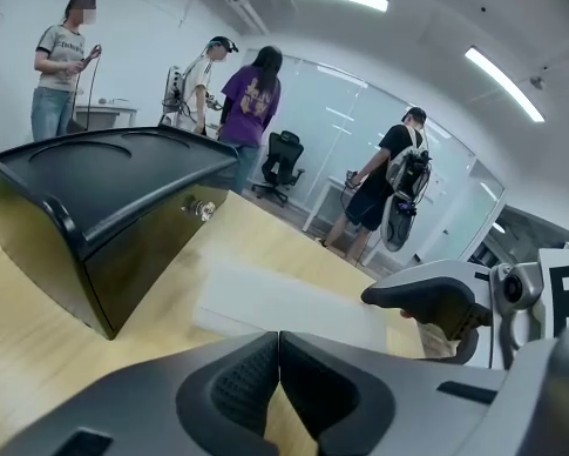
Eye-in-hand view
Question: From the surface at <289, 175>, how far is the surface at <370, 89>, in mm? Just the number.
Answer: 2108

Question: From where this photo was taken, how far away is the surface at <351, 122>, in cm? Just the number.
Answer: 277.2

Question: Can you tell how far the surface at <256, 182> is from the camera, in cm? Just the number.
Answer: 340.0

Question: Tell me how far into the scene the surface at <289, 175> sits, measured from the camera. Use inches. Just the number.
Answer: 109.4

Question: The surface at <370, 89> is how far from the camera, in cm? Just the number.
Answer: 252.4

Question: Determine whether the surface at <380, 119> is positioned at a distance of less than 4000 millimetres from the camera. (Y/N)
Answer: Y

